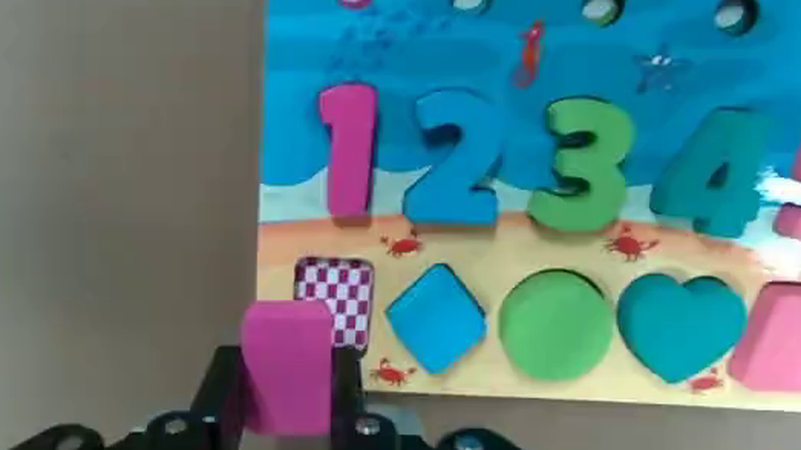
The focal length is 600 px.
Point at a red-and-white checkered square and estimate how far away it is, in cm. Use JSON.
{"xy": [340, 283], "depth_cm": 17.8}
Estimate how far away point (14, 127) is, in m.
0.176
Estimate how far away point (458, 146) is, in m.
0.166
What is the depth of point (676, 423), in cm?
19.6
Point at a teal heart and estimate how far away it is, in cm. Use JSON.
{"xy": [677, 326], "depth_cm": 17.7}
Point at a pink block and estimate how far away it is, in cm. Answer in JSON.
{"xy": [285, 337], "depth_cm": 14.7}
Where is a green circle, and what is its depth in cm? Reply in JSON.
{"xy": [555, 316], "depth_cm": 17.7}
